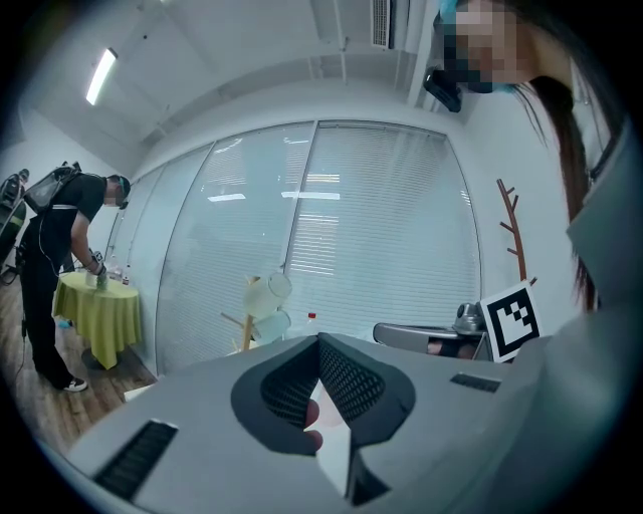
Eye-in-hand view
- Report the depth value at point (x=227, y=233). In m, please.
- 0.864 m
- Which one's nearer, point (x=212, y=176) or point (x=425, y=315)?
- point (x=425, y=315)
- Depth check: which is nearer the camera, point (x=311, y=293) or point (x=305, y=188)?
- point (x=311, y=293)
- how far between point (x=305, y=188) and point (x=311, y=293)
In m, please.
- 0.610 m
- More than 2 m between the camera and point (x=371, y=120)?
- no
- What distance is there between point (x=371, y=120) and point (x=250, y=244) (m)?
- 1.281 m
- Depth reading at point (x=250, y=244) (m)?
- 0.822 m
